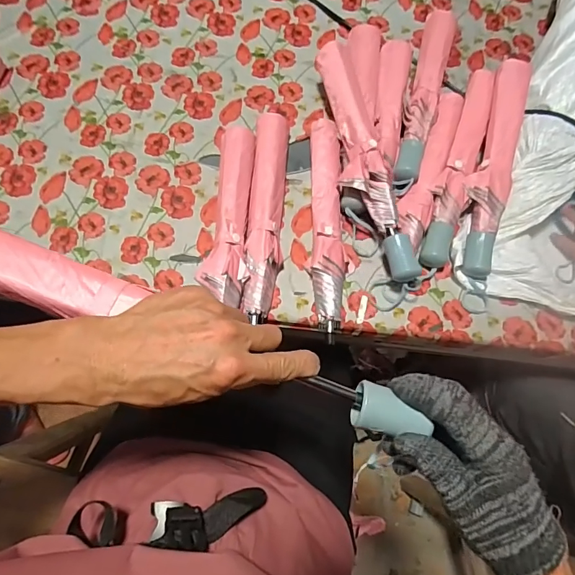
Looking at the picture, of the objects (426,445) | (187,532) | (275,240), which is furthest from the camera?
(275,240)

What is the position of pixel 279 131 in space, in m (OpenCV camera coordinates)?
(-0.012, -0.234, 0.630)

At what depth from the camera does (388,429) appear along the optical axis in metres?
0.317

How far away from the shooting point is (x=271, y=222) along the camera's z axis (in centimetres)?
58.0

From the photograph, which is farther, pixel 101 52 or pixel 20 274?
pixel 101 52

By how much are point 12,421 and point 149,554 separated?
0.954m

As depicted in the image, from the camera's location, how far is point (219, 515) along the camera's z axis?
1.280ft

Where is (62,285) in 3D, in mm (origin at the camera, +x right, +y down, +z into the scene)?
(-168, -1, 314)

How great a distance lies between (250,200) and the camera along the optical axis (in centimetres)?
61.0

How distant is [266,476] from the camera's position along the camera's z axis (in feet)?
1.588

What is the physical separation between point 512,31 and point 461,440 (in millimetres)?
822

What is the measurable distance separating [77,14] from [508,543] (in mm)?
959

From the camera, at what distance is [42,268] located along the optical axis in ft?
1.032

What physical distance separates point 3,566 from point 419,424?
0.952ft

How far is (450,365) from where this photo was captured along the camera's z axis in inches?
50.32

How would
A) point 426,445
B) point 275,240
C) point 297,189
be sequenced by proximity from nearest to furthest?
point 426,445
point 275,240
point 297,189

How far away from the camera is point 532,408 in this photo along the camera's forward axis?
2.298ft

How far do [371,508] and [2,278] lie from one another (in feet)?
3.702

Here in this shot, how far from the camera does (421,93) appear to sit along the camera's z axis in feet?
2.160

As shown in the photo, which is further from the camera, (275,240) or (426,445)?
(275,240)

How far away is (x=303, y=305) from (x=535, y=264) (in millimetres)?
332

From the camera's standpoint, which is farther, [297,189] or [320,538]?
[297,189]

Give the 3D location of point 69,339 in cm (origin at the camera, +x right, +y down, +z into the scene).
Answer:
(-14.2, 3.4, 27.4)
